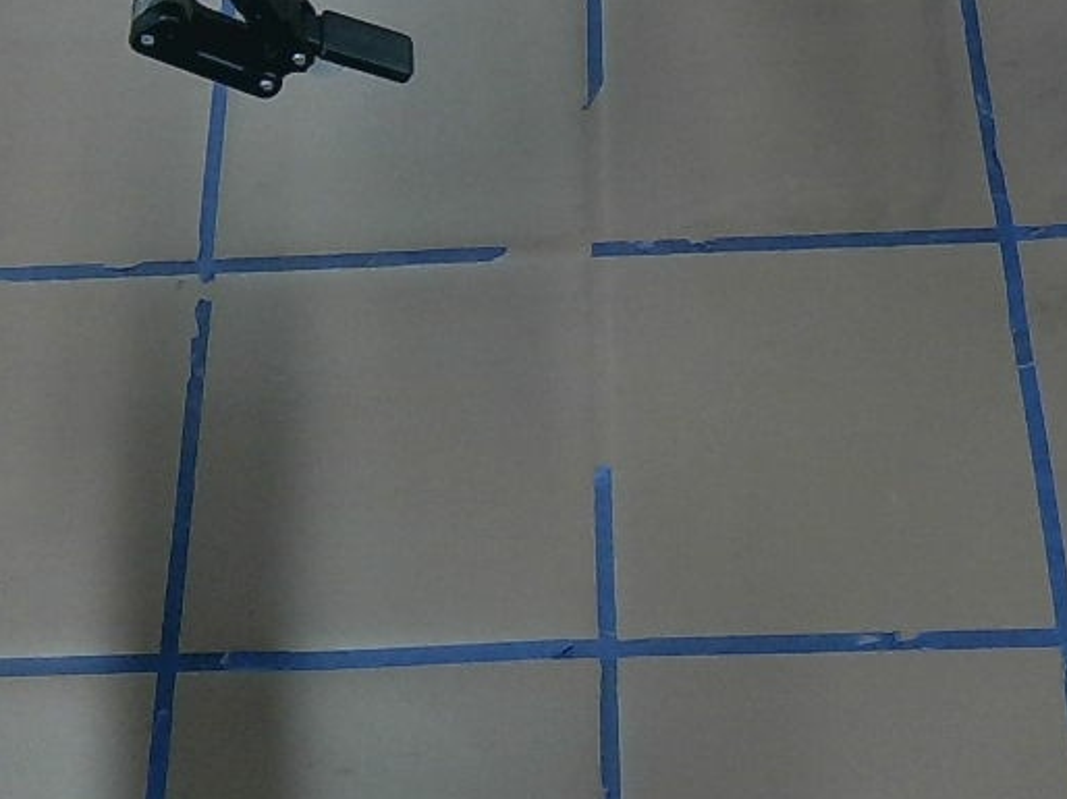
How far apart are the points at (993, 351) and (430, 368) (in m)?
0.33
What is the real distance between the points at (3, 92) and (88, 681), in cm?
39.3
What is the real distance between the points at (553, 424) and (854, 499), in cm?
17.5
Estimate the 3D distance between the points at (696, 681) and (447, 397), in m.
0.21
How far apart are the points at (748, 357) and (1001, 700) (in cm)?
23.1
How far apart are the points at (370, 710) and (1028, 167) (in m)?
0.50
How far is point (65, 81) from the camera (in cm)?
95.6
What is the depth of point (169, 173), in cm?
92.4
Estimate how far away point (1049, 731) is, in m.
0.76
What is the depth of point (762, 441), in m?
0.83
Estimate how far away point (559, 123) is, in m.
0.92
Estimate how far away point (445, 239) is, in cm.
89.3
